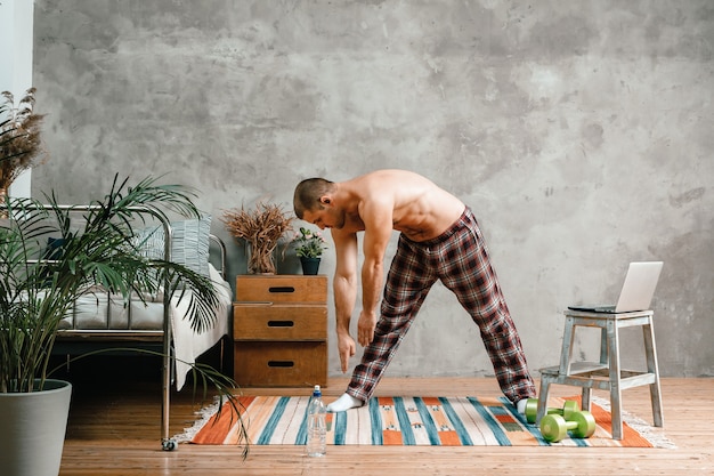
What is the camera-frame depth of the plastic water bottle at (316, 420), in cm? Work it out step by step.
Opposite edges: (318, 385), (315, 456)
True size across the view ≈ 28.9 cm
Size in the image = √((318 - 315)² + (456 - 385)²) = 71 px
Focal length ≈ 770 px
Depth = focal length · true size / size in the image = 770 · 28.9 / 71 = 313.4 cm
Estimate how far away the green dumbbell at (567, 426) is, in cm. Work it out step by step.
Opposite edges: (539, 429), (595, 423)
True size across the view ≈ 23.2 cm
Size in the image = √((595 - 539)² + (429 - 423)²) = 56 px
Depth = focal length · true size / size in the image = 770 · 23.2 / 56 = 319.0 cm
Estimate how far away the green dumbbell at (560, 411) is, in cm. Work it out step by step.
Opposite edges: (524, 411), (579, 411)
True size across the view ≈ 24.5 cm
Size in the image = 579 - 524 = 55 px
Depth = focal length · true size / size in the image = 770 · 24.5 / 55 = 343.0 cm
